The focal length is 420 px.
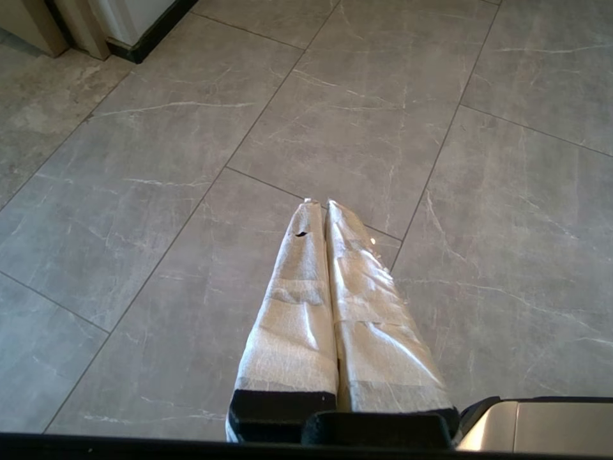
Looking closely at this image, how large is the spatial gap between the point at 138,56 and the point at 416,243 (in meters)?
0.825

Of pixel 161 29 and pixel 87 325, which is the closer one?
pixel 87 325

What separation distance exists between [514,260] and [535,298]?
0.080 metres

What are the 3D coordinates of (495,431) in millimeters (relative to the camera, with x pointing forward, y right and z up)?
(449, 200, -215)

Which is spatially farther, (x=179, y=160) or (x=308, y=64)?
(x=308, y=64)

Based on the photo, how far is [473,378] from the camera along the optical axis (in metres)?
0.719

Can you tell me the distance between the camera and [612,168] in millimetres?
951

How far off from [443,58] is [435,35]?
88 millimetres

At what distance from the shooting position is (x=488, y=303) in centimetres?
78.5

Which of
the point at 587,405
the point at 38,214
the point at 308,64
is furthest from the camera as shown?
the point at 308,64

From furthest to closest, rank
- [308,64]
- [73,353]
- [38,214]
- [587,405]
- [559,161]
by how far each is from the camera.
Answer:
1. [308,64]
2. [559,161]
3. [38,214]
4. [73,353]
5. [587,405]

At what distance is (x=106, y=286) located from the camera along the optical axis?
29.90 inches

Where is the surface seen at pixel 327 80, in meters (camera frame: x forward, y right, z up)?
(1.042, 0.049, 0.369)

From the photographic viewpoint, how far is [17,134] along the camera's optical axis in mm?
925

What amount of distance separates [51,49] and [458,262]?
3.589ft

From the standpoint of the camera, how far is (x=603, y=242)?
0.859 meters

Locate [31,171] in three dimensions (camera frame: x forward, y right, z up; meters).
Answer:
(0.877, -0.604, 0.128)

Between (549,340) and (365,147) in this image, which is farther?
(365,147)

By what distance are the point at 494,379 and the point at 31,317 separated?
826 mm

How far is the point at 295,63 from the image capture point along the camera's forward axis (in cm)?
106.8

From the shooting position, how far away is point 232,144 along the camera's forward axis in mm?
933

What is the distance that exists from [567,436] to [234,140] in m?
0.782

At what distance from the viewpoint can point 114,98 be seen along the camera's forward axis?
988mm
